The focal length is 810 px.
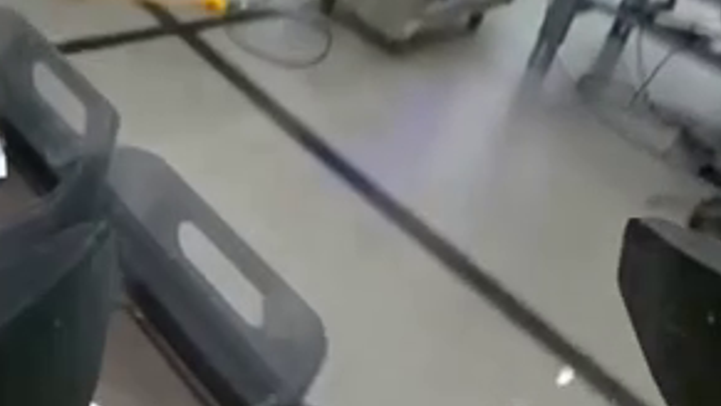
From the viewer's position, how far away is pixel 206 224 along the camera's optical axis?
12.67 inches

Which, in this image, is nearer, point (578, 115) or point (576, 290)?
point (576, 290)

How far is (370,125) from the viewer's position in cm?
208.7

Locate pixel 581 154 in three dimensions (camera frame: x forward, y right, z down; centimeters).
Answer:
(220.8, 58.4, -13.5)

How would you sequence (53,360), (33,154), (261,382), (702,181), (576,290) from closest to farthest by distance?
(53,360) → (261,382) → (33,154) → (576,290) → (702,181)

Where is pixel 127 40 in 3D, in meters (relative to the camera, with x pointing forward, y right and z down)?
(2.146, -0.647, -0.449)

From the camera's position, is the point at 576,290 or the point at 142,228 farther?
the point at 576,290

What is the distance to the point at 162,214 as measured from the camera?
0.33m

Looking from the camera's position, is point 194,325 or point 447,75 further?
point 447,75

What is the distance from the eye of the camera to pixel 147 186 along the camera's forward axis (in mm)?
329

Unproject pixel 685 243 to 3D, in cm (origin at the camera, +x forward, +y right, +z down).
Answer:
(10.0, 3.8, 0.4)

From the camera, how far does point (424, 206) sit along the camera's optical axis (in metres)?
1.88

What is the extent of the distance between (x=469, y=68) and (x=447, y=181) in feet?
2.04

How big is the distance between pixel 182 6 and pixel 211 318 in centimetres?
219.3

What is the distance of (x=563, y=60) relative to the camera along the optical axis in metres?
2.67

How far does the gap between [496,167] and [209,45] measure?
0.86 meters

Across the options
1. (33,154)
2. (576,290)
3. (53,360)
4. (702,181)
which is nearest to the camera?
(53,360)

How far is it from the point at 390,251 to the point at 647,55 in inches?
58.08

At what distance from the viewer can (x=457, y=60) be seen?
2485mm

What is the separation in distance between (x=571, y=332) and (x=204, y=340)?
4.679 ft

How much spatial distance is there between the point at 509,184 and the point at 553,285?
33.7cm

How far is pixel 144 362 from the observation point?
33.9 centimetres

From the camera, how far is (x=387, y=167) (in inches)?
77.00
